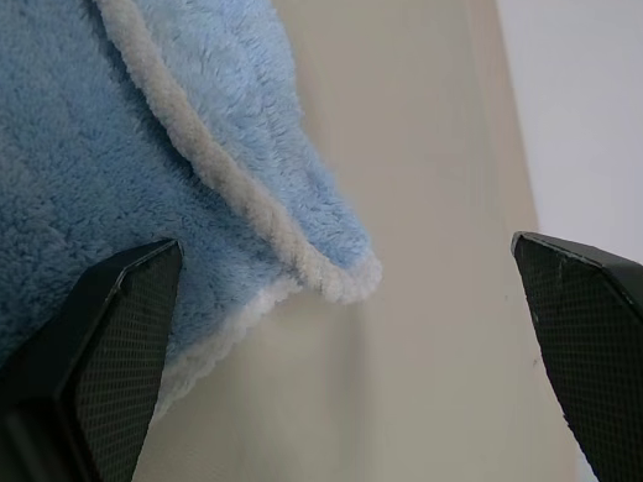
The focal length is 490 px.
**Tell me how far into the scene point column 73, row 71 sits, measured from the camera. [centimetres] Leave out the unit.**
7.9

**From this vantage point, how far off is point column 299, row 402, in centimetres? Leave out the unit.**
12.7

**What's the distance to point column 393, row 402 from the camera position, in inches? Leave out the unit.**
6.8

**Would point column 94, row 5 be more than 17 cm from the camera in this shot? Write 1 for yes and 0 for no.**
0

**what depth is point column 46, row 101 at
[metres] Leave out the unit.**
0.075

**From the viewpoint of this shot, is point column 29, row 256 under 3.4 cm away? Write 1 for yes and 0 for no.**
0

